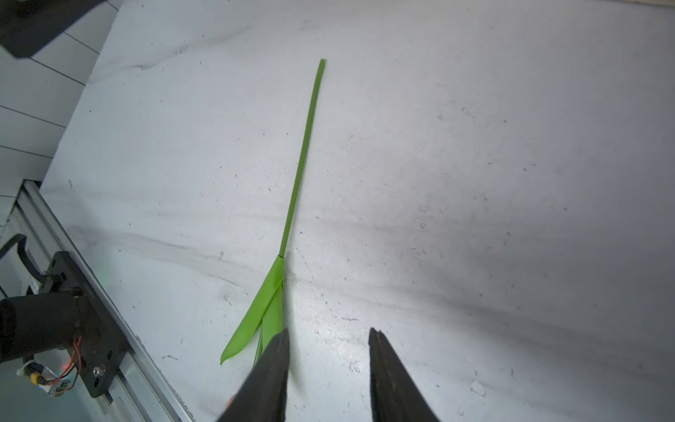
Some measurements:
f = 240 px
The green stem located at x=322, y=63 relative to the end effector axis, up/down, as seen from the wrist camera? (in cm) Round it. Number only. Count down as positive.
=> -11
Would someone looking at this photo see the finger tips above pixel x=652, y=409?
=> yes
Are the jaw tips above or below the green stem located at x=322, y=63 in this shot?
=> below
